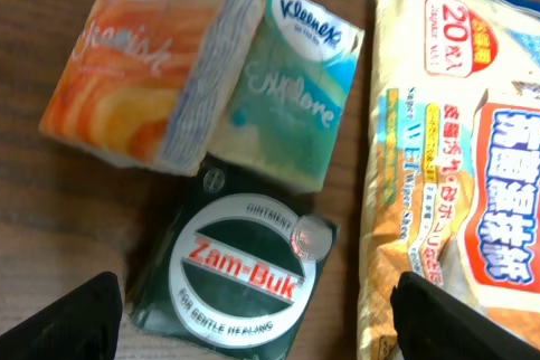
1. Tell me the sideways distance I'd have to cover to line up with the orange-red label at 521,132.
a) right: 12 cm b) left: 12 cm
a)
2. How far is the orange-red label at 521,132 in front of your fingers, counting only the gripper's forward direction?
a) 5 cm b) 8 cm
b)
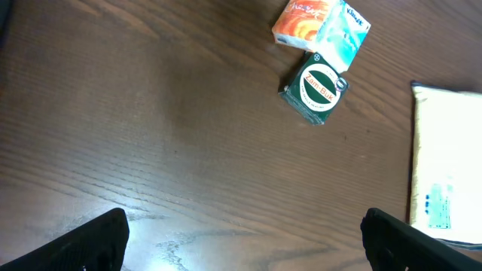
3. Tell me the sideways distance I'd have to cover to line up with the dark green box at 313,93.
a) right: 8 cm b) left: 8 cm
a)
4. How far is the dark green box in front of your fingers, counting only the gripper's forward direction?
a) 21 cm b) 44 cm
a)
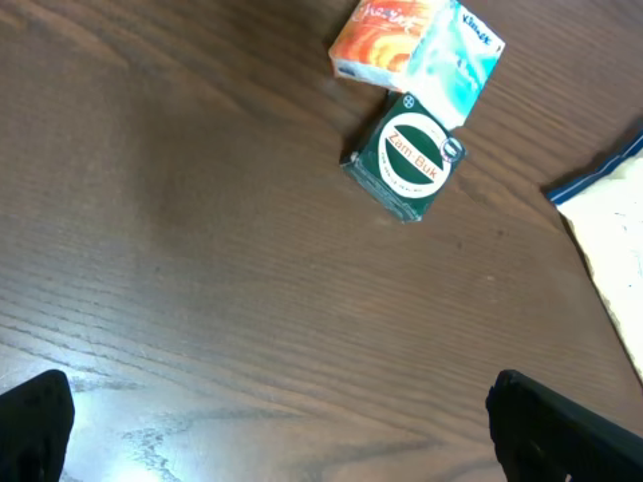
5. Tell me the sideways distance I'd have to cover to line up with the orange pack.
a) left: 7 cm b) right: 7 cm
b)
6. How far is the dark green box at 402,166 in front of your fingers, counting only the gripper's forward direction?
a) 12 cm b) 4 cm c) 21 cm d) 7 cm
c)
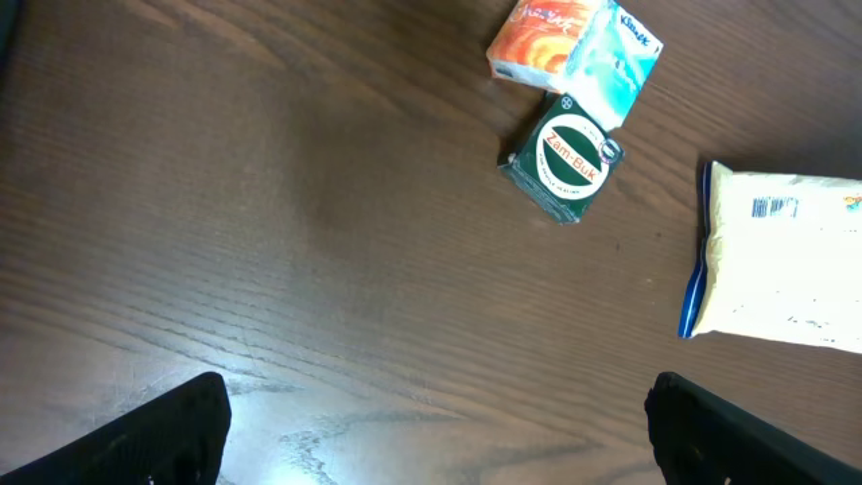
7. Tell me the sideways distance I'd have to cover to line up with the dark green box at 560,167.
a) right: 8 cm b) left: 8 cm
a)
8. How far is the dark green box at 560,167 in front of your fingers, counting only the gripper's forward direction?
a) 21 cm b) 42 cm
a)
